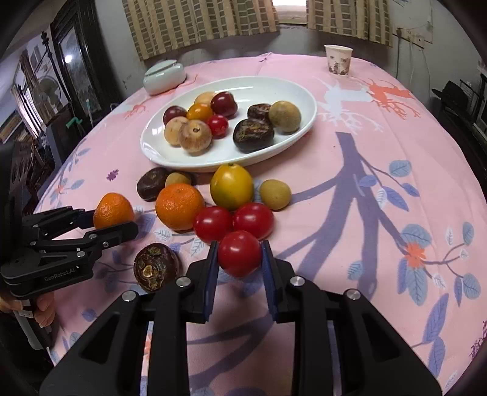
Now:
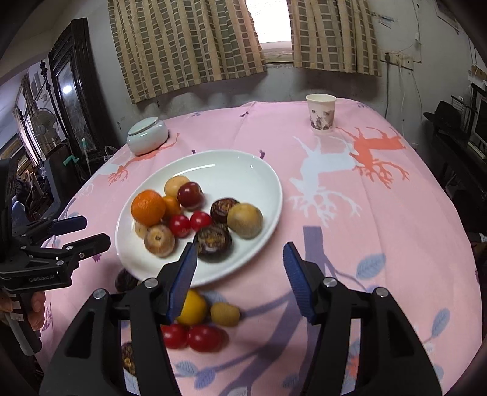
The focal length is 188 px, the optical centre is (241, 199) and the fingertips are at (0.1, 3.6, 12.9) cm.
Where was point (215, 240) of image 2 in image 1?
[259, 127]
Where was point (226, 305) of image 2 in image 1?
[276, 181]
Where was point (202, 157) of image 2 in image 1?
[228, 82]
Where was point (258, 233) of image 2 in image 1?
[297, 129]
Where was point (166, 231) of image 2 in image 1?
[204, 125]
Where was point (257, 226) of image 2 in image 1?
[298, 120]
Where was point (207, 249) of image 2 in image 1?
[250, 135]
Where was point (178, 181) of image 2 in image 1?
[209, 95]
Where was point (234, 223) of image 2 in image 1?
[277, 114]
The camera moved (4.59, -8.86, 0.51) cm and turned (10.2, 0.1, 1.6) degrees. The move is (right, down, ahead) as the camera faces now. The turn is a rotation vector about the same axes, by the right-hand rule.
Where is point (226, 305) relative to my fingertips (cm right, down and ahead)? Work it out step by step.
Match in image 1: (276, 181)
Lens distortion: too large to triangulate
Depth ≈ 15.7 cm
Right of the camera ≈ -1.4 cm
Down from the camera ≈ 10.1 cm
From the fingertips = (right, down, depth) − fingertips = (-1.4, 10.1, 15.7) − (0.1, 3.6, 12.9) = (-1.5, 6.5, 2.8) cm
Between the fingers? no
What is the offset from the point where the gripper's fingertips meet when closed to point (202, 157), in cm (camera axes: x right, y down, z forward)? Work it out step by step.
Match in image 1: (228, 82)
Lens distortion: too large to triangulate
Depth ≈ 34.4 cm
Right of the camera ≈ -7.4 cm
Down from the camera ≈ -7.8 cm
From the fingertips = (right, down, depth) − fingertips = (-7.4, -7.8, 34.4) − (0.1, 3.6, 12.9) = (-7.5, -11.4, 21.5) cm
Between the fingers? no
